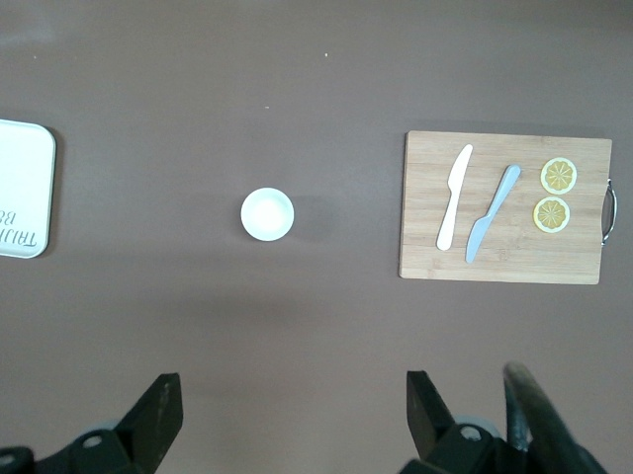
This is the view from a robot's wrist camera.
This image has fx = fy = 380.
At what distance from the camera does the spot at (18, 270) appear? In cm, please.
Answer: Somewhere near 64.0 cm.
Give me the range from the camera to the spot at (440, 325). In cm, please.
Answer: Depth: 64.5 cm.
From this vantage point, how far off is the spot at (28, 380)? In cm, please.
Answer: About 65.3 cm from the camera.
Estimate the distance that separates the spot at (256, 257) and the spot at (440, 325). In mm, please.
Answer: Just about 330 mm.
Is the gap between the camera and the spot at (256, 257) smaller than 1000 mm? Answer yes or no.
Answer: yes
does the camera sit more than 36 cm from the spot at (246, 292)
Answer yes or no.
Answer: yes
